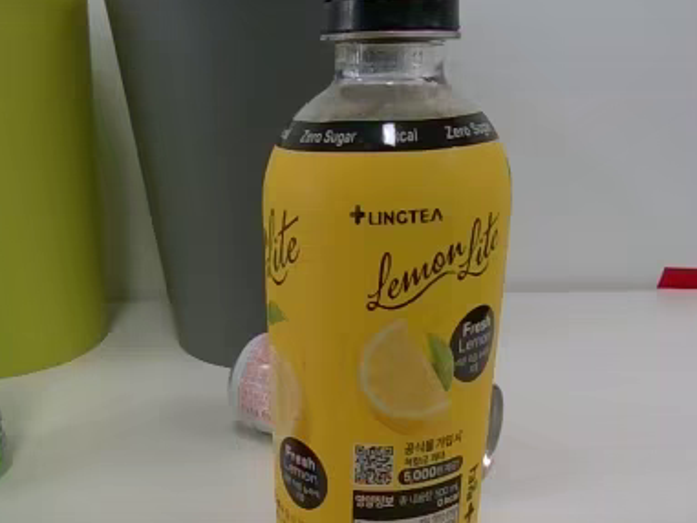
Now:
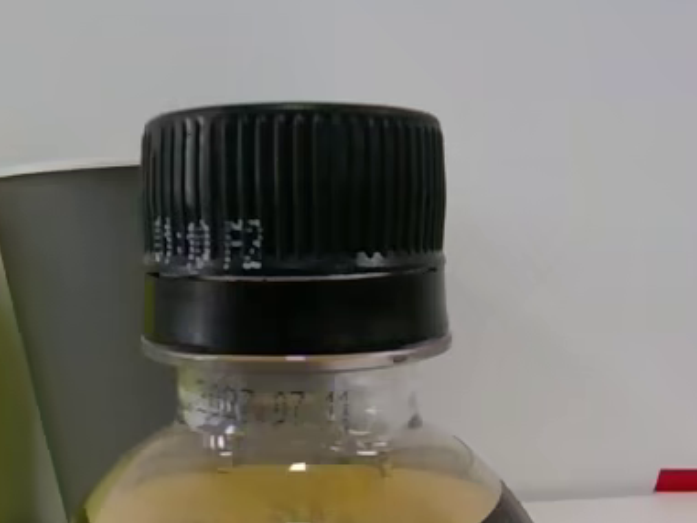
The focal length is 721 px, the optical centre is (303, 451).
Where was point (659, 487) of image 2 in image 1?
[662, 284]
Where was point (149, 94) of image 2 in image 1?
out of view
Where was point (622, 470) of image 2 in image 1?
[630, 268]
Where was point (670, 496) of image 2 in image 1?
[672, 292]
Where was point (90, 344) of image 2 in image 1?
[190, 118]
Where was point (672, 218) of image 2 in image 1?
out of view
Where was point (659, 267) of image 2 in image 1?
[680, 73]
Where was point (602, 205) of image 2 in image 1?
[632, 10]
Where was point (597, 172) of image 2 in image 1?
out of view
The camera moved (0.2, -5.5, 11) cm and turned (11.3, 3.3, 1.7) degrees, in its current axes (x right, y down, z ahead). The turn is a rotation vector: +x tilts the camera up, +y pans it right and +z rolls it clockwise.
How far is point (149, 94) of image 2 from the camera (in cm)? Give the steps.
Same point in image 1: out of view, so can't triangulate
Depth: about 41.9 cm
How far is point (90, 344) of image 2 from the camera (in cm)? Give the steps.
Same point in image 1: (190, 118)
Lens distortion: small
Without the rotation = (190, 118) rotated by (-11.3, -3.3, -1.7) degrees = (149, 279)
Parallax in y = 279 - 344 = -65 px
Pixels from centre = 279 - 451 = -172 px
Depth = (focal length * move down - pixels from centre * move ahead) / parallax = (721 * (-5.5) - (-172) * 11) / (-65) = (-3965.5 - (-1892)) / (-65) = -2073.5 / (-65) = 31.9 cm
